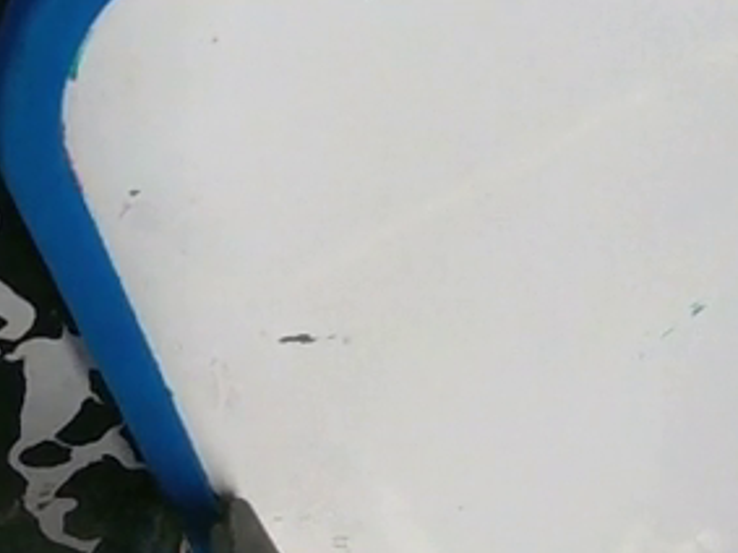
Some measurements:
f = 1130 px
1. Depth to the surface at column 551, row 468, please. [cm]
18.5 centimetres
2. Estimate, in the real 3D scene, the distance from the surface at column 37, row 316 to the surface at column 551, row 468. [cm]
10.0 centimetres
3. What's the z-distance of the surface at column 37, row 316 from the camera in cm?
11.3 centimetres
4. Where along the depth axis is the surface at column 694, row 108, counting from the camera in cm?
14.3 centimetres
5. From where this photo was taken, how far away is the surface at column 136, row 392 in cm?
12.2 centimetres
